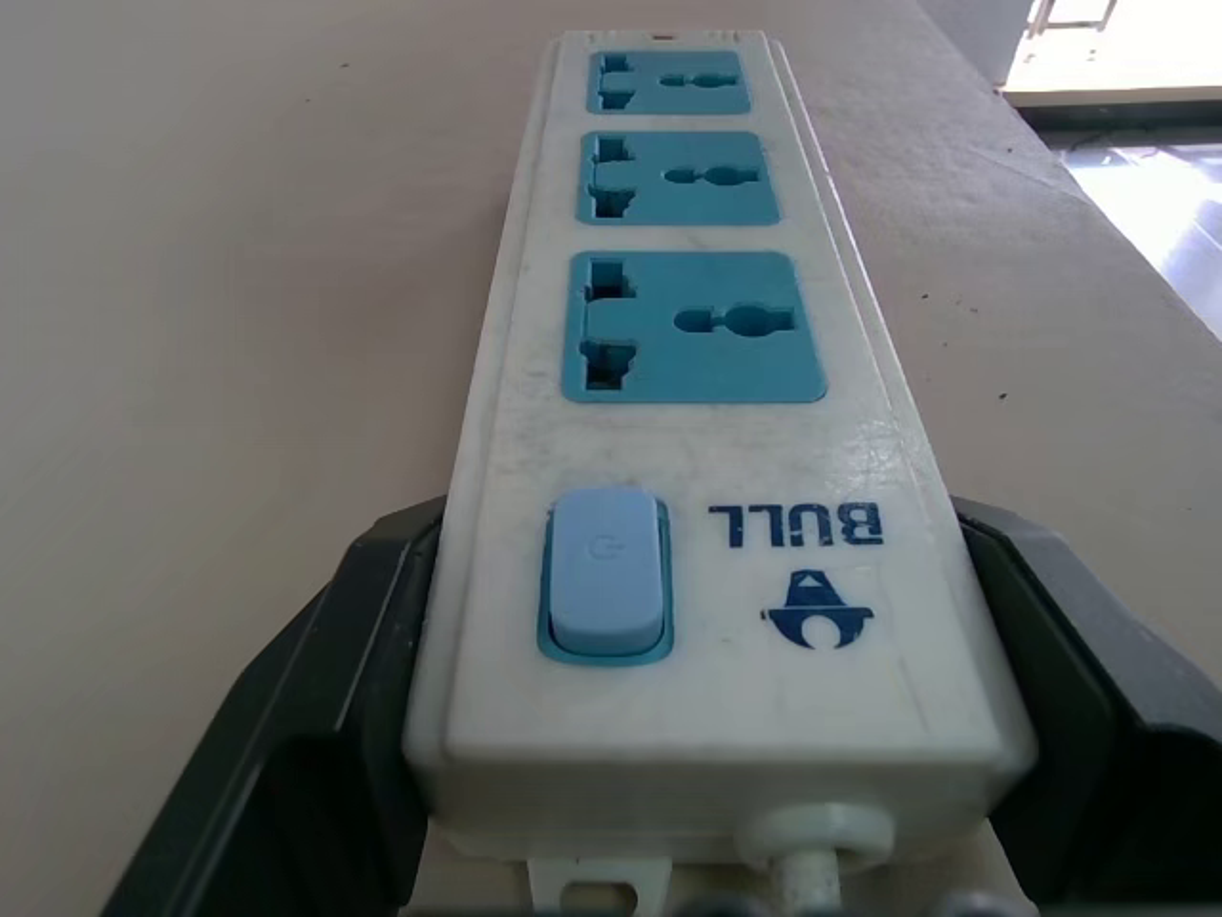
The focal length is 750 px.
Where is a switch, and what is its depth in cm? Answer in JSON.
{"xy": [608, 591], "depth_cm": 7.2}
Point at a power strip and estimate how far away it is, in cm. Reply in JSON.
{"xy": [711, 640], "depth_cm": 7.1}
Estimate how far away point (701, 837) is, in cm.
7.6
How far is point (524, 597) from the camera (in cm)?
7.4
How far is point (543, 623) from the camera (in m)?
0.072
